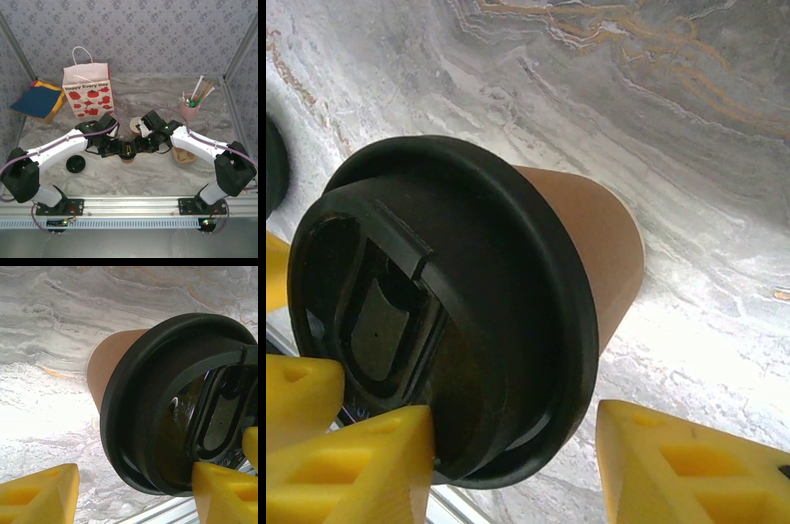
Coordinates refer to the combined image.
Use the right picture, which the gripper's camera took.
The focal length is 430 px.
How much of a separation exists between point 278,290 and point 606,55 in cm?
14.2

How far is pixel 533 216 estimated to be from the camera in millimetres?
81

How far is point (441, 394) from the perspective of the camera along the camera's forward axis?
87 mm

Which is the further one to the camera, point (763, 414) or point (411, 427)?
point (763, 414)

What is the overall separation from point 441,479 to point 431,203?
6.1 cm

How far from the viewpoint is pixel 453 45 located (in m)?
0.189

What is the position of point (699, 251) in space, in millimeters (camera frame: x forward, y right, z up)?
(155, 62, 4)

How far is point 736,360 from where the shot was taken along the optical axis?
6.17 inches

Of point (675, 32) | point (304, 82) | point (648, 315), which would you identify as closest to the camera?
point (675, 32)

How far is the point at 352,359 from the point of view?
0.333 feet

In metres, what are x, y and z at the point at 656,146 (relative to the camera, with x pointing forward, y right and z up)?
(0.155, 0.046, 0.041)

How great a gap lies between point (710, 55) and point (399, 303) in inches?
4.95

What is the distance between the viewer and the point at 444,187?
0.285 feet

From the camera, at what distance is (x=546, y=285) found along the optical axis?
82 millimetres

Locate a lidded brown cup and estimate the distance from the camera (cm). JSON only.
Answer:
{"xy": [456, 306], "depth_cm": 7.2}

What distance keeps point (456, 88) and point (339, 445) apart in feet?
0.545

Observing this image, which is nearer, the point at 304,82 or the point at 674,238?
the point at 674,238

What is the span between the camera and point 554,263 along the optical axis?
8.0cm
